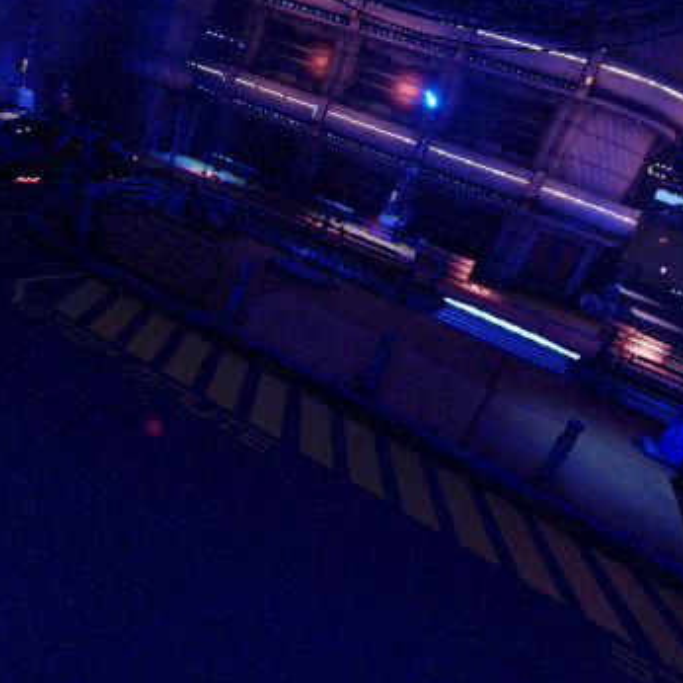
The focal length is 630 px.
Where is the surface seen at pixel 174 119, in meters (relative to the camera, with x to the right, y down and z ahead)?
(-8.00, -10.53, 29.08)

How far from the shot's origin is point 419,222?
29627mm

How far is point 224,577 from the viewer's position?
5477 millimetres

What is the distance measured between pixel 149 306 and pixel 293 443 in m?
4.15

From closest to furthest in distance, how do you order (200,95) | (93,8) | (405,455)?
(405,455) < (93,8) < (200,95)

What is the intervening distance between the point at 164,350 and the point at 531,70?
22.5m

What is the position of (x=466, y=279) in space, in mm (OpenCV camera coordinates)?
(4723, -2448, 25872)

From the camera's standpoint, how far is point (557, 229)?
2859 centimetres

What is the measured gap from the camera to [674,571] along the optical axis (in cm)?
901

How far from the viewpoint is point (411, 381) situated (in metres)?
11.8

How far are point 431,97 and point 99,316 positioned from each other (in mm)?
20418

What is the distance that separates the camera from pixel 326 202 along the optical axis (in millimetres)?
27823

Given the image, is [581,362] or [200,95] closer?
[581,362]

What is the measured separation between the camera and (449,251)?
25.9 meters

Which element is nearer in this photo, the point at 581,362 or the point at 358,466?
the point at 358,466

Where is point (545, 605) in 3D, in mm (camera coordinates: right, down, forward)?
(2141, 2848, 7236)

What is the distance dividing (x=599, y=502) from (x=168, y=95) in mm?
25635

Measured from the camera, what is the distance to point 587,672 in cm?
646

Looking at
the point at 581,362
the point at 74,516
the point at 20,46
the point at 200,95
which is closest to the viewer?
the point at 74,516

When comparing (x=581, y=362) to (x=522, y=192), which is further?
(x=522, y=192)

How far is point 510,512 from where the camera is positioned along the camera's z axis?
898 centimetres

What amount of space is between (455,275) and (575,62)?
9110 mm

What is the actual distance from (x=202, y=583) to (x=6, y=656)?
1714 mm
